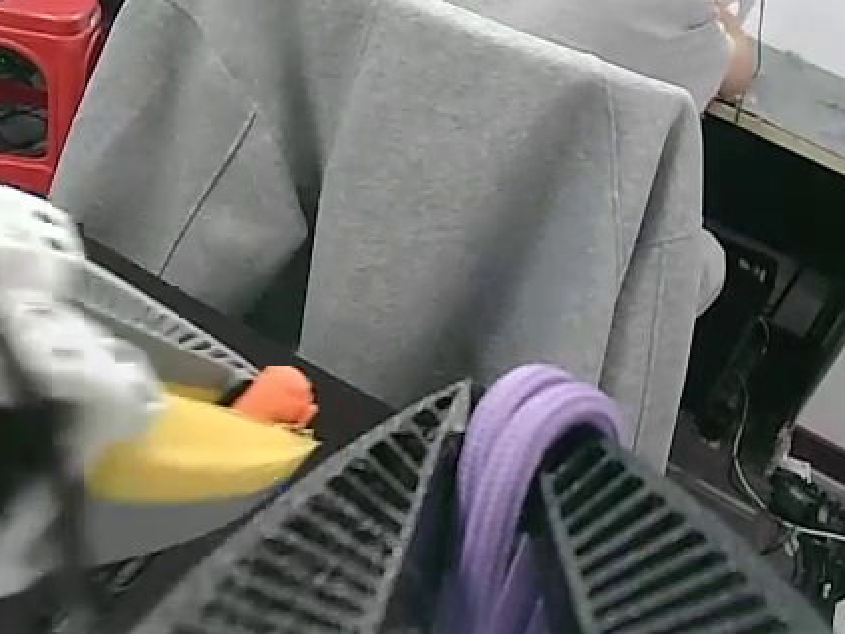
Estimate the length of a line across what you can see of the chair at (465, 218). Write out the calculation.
True size ≈ 57.9 cm
Opposite edges: (97, 63), (695, 315)
Size in the image = √((695 - 97)² + (315 - 63)²) = 649 px
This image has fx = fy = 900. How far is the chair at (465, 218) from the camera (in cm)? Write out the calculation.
Depth = focal length × true size / size in the image = 900 × 57.9 / 649 = 80.3 cm
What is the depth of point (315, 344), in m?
0.85
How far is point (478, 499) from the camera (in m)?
0.12
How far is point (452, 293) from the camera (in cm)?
82.5
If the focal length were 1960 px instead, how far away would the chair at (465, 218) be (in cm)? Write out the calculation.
Depth = focal length × true size / size in the image = 1960 × 57.9 / 649 = 174.9 cm
